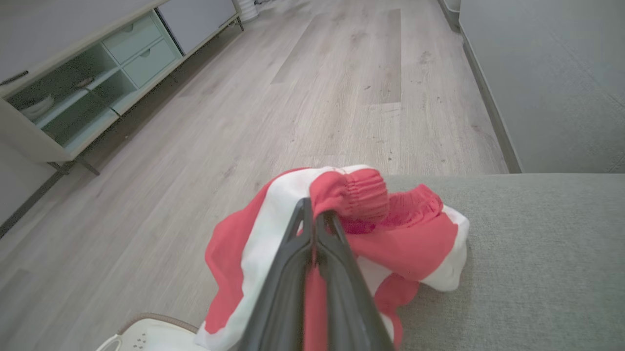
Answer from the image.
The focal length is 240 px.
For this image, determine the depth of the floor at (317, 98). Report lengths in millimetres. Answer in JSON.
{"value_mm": 1176}

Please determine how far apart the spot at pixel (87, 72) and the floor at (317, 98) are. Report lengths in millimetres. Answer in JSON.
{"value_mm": 1307}

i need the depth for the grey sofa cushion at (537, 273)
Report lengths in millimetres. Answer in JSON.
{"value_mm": 185}

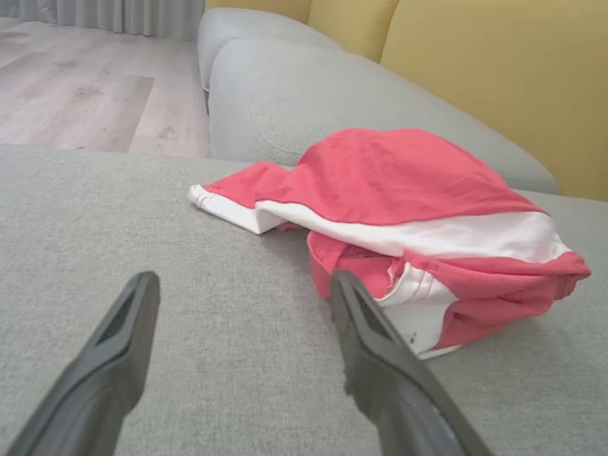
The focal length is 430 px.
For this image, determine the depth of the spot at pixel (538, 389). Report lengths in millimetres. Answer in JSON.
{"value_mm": 253}

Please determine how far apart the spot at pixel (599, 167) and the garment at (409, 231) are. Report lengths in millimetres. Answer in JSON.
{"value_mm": 688}

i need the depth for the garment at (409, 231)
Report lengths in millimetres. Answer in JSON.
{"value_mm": 273}

